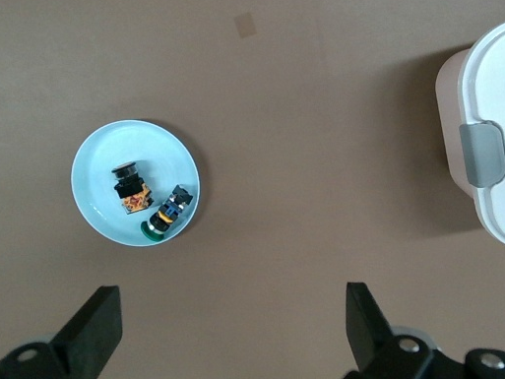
Does the light blue plate seen at [165, 166] lie left or right of the jaws?
From what I can see, left.
How far in front of the tool tip does the light blue plate seen at [165, 166] sit along the approach axis, ignoring sideways offset?
Around 385 mm to go.
